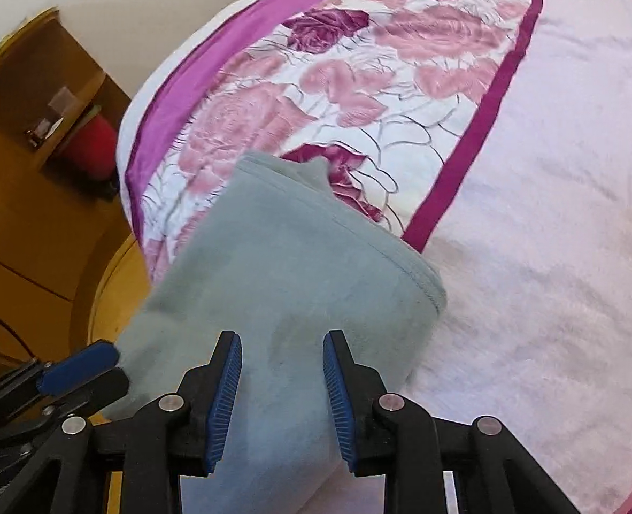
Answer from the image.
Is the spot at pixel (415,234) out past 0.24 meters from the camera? No
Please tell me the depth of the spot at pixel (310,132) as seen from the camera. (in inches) Approximately 9.2 inches
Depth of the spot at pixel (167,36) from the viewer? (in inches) Approximately 42.2 inches
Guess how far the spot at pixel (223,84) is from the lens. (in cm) Approximately 29.6 centimeters
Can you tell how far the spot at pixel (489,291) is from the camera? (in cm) Approximately 15.0 centimeters
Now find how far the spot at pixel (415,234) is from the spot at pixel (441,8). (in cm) Approximately 27.6 centimeters
